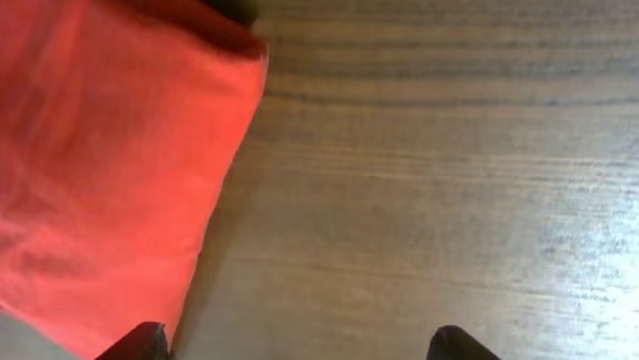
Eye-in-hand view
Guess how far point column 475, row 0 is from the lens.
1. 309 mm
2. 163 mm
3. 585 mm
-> 2
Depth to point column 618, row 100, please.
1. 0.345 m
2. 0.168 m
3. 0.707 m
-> 2
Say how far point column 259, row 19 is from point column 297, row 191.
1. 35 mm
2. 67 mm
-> 2
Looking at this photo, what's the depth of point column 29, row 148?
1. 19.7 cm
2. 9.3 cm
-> 1
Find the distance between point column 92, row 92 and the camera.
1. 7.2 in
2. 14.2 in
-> 1
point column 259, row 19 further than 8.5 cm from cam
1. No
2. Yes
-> 2
